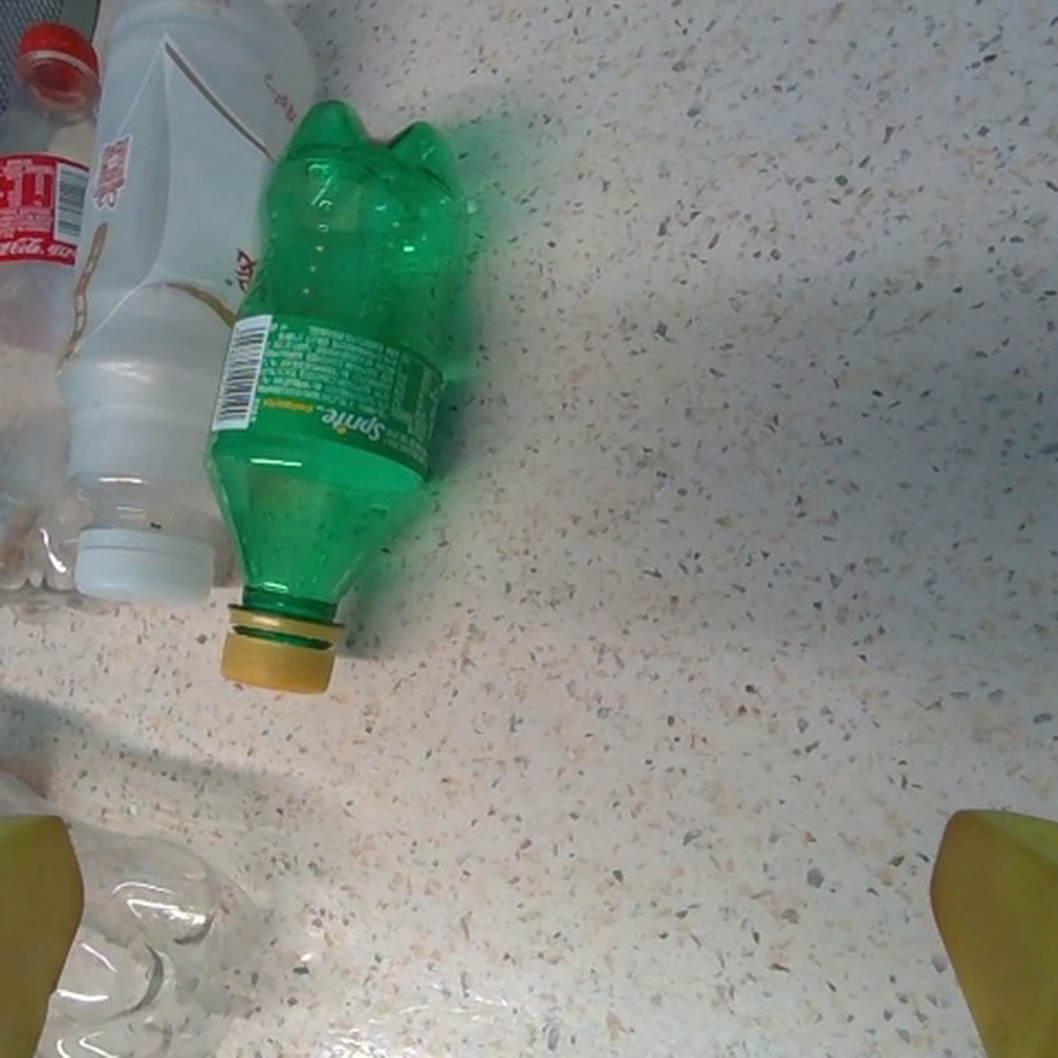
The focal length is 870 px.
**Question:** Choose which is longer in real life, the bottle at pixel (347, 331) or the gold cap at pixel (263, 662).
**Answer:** The bottle.

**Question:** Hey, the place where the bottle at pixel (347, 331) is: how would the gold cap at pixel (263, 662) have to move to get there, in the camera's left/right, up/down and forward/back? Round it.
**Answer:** 2 cm right, then 9 cm up, then 0 cm back.

